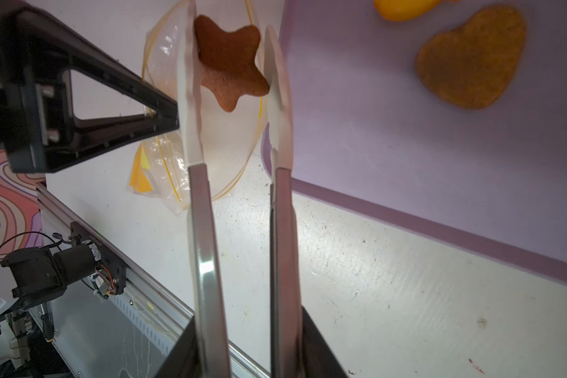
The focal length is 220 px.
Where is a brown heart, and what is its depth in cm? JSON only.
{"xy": [469, 58], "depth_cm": 14.0}
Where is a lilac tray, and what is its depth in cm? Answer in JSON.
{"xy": [393, 131], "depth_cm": 17.4}
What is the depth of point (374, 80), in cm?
17.5
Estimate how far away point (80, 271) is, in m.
0.42
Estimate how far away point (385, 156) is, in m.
0.18
